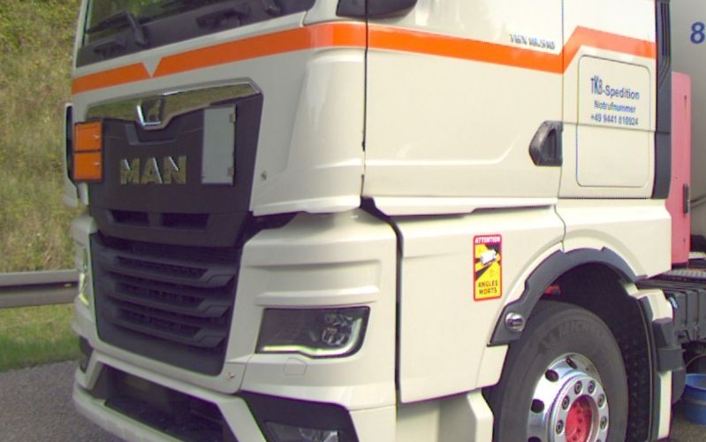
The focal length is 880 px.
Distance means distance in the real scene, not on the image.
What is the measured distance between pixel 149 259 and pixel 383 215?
141 centimetres

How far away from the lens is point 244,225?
135 inches

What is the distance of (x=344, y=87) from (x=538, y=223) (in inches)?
43.1

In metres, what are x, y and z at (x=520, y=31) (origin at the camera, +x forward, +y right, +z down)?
(3.59, 0.69, -0.75)

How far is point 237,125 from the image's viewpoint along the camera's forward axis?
344 cm

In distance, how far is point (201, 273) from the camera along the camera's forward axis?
12.3ft

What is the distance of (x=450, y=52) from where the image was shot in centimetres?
333

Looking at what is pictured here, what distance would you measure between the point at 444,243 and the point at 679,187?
232 centimetres

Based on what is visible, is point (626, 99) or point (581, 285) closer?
point (626, 99)

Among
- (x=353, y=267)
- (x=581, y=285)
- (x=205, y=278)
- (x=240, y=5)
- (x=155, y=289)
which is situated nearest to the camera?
(x=353, y=267)

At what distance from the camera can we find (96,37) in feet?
15.4

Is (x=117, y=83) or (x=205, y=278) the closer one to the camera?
(x=205, y=278)

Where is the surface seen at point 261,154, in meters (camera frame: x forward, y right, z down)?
(3.34, -0.35, -0.25)

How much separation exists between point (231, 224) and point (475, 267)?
0.97 meters

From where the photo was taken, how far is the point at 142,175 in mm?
3963

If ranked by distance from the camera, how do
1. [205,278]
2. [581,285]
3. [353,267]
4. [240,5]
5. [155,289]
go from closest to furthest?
[353,267] < [240,5] < [205,278] < [155,289] < [581,285]

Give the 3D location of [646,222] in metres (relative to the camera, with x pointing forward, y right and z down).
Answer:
(4.22, 1.40, 0.00)

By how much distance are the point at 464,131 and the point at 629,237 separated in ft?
3.93

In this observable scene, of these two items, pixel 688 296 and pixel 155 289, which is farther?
pixel 688 296

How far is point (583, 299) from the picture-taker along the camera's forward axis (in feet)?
15.2

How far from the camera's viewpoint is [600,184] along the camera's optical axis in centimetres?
401

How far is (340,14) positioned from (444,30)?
453 mm

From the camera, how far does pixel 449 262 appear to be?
10.9 feet
